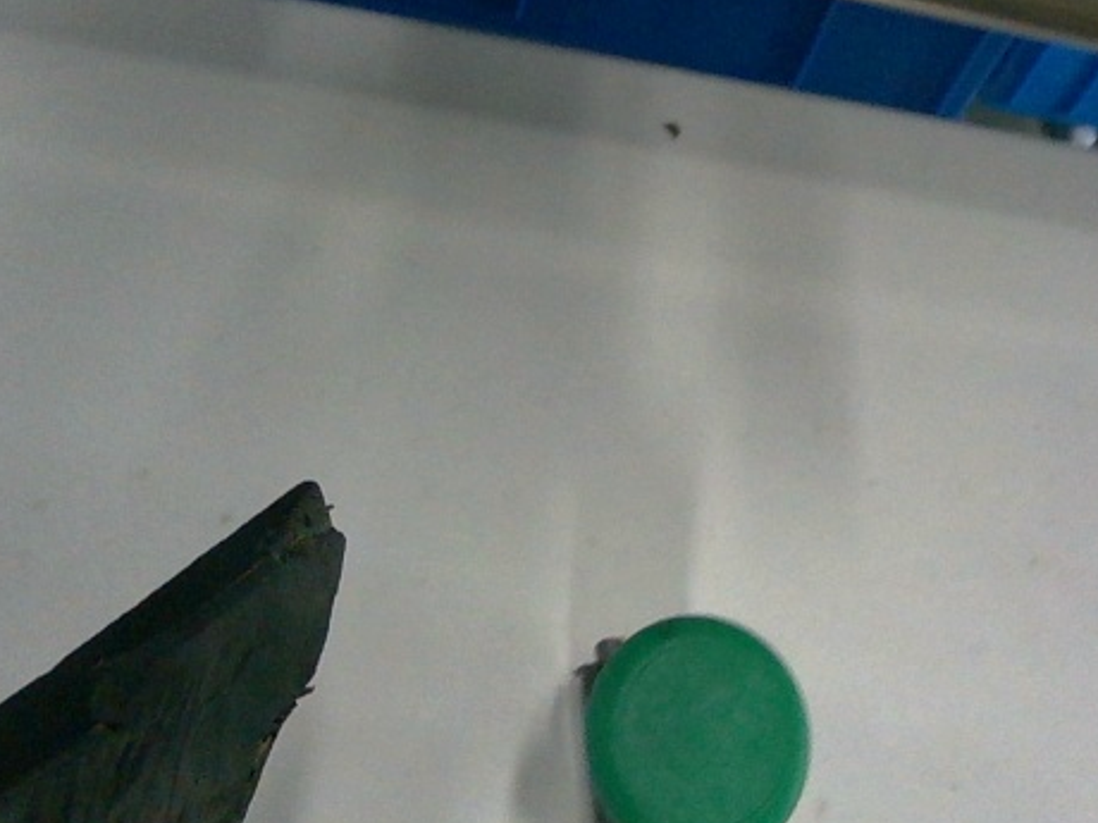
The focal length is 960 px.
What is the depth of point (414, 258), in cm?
27.2
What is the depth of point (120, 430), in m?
0.24
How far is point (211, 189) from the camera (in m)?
0.27
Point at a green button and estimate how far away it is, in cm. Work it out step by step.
Location: (695, 733)
Opposite edges: (581, 735), (810, 735)
Size in the image = 810 - 581 = 229 px
Real size ≈ 3.8 cm
Distance = focal length * real size / size in the image = 960 * 3.8 / 229 = 15.9 cm
